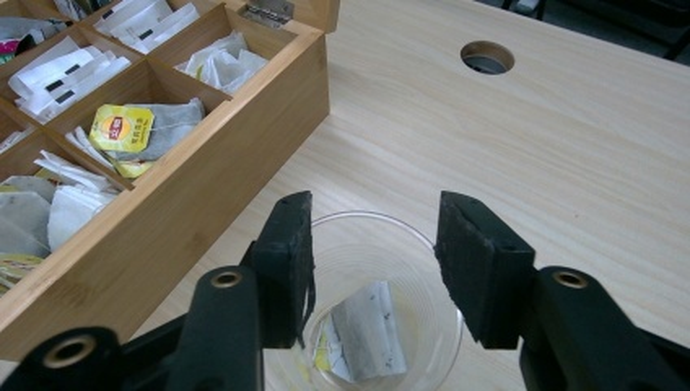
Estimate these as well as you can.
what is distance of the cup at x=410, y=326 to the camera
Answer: The range from the camera to the cup at x=410, y=326 is 8.0 inches.
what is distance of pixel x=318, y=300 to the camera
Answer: The range from the camera to pixel x=318, y=300 is 8.3 inches.
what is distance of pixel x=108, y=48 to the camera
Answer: The range from the camera to pixel x=108, y=48 is 9.2 inches.
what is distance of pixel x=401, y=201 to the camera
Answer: The range from the camera to pixel x=401, y=201 is 9.7 inches.
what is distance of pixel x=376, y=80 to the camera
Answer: The range from the camera to pixel x=376, y=80 is 12.4 inches.
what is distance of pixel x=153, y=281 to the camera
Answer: The range from the camera to pixel x=153, y=281 is 7.7 inches.
